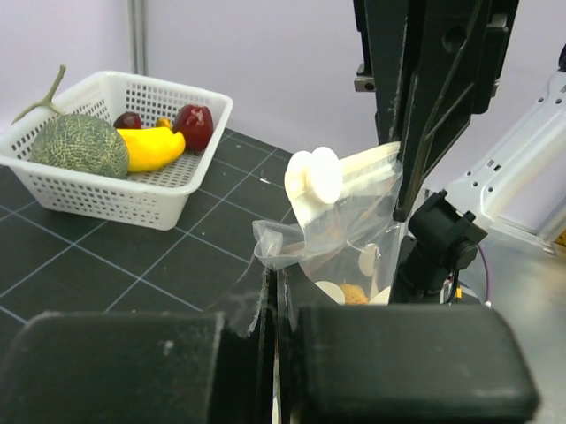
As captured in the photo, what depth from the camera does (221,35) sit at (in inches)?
29.70

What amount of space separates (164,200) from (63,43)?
48.8 cm

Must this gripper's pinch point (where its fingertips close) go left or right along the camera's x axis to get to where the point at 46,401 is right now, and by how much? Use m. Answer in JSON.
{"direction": "left", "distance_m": 0.017}

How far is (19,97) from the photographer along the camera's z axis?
0.640 meters

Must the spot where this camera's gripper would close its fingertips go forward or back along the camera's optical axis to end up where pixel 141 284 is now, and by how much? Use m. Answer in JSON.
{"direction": "forward", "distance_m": 0.283}

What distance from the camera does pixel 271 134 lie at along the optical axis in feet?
2.718

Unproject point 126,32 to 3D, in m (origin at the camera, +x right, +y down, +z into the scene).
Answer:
(-0.371, -0.427, 0.807)

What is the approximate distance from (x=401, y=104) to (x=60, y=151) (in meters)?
0.431

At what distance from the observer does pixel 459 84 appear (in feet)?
0.546

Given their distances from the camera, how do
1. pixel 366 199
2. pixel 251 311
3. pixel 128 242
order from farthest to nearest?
pixel 128 242
pixel 366 199
pixel 251 311

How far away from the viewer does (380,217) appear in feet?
0.512

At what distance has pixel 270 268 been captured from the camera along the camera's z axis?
0.114 m

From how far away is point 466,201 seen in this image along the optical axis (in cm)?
42.5

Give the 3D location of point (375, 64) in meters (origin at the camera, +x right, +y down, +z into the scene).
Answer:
(0.041, -0.067, 0.155)

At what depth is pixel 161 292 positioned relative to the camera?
0.430 metres

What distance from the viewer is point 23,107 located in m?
0.653

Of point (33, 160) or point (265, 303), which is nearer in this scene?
point (265, 303)

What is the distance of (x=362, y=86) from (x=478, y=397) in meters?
0.198

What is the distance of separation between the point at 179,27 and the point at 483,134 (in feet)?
2.265

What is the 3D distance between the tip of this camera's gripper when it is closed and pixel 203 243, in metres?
0.380

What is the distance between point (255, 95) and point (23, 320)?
0.615m

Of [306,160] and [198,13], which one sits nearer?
[306,160]

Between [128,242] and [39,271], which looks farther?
[128,242]

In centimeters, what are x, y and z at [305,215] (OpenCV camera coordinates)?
(0.7, 0.0, 11.0)

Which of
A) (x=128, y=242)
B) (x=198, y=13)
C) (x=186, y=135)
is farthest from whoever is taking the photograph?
(x=198, y=13)

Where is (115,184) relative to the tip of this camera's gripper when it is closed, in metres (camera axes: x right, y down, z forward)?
(-0.197, -0.054, 0.261)
